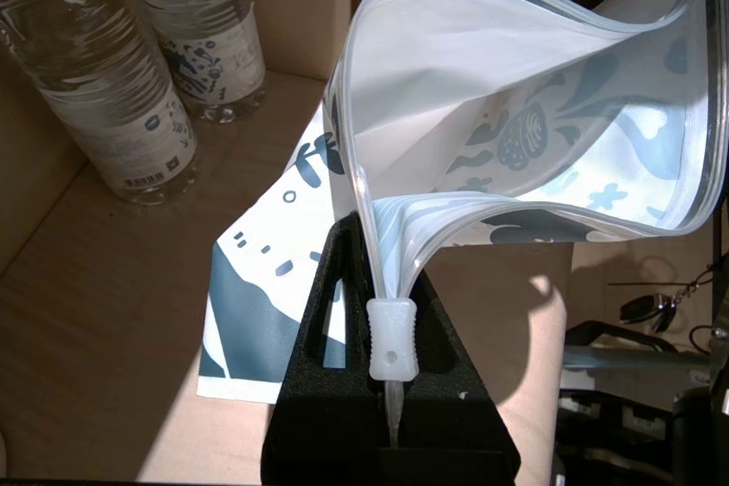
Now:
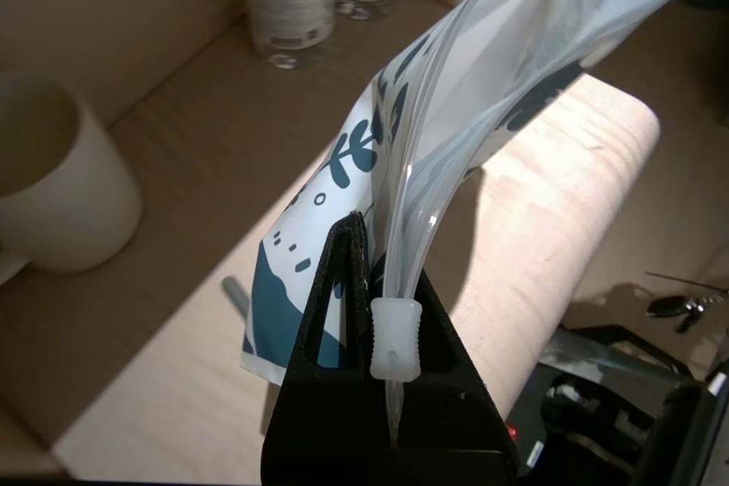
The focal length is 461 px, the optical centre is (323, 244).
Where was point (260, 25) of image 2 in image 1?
[107, 169]
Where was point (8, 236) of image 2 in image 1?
out of view
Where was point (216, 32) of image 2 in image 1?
[62, 184]
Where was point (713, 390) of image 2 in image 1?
[728, 411]
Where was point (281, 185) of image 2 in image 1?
[182, 358]
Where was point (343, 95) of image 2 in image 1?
[231, 217]
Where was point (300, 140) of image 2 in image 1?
[193, 291]
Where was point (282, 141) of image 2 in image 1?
[172, 298]
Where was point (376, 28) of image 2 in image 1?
[249, 127]
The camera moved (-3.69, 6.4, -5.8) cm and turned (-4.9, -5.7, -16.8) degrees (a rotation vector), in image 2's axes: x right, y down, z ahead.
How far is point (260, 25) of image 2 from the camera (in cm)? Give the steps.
Same point in image 1: (107, 169)
Lens distortion: small
With the camera's turn undone = (107, 169) rotated by (4.9, 5.7, 16.8) degrees = (191, 80)
Parallax in x = 191 − 260 = -69 px
Pixels from centre = 191 − 323 = -132 px
Depth = (focal length × move right − pixels from centre × move ahead) ÷ parallax = (461 × (-3.69) − (-132) × (-5.8)) ÷ (-69) = (-1701.09 − 765.6) ÷ (-69) = -2466.69 ÷ (-69) = 35.7 cm
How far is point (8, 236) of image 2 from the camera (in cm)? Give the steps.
Same point in image 1: out of view, so can't triangulate
Depth by eye ≈ 25.4 cm
